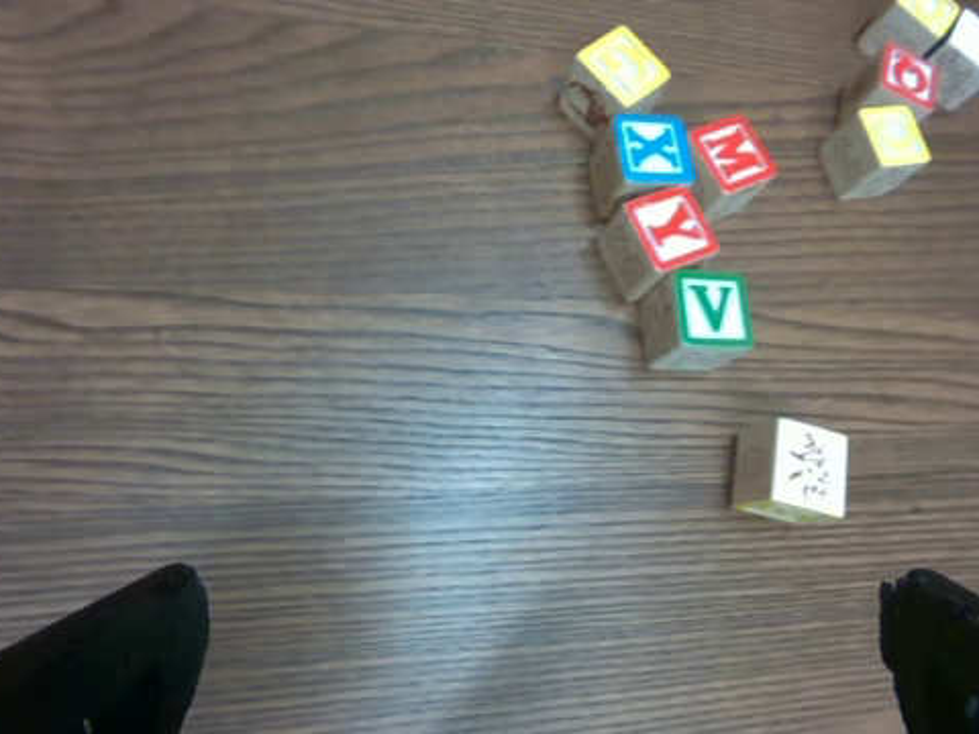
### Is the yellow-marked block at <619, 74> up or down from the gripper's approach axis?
To aim directly at the yellow-marked block at <619, 74>, the end effector must shift, in its own frame, up.

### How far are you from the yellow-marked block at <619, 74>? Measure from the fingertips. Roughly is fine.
The Euclidean distance from the gripper fingertips to the yellow-marked block at <619, 74> is 23 cm.

